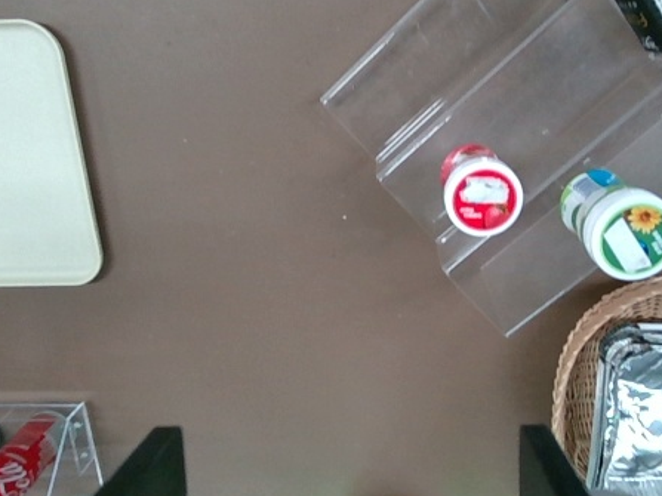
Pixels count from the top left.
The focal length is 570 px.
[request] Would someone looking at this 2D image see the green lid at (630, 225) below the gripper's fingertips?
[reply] no
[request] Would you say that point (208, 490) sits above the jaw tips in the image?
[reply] no
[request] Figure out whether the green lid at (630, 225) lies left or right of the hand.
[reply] right
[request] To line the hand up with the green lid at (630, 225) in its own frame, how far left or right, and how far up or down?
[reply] right: 0.152 m and up: 0.034 m
